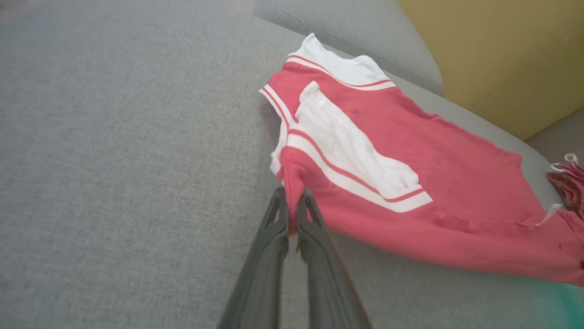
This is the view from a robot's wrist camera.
Where along the depth axis is the spot at [367, 23], counting from the camera, in inches?
21.9 inches
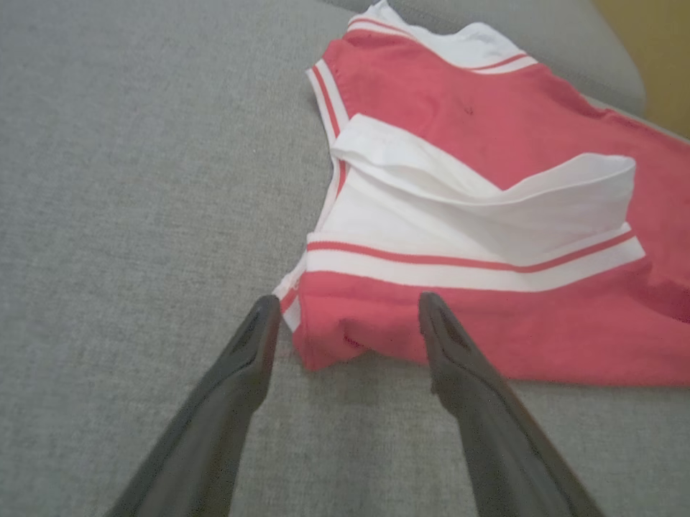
Where along the depth axis is the spot at [120, 174], counting from the camera, in inches?
5.6 inches
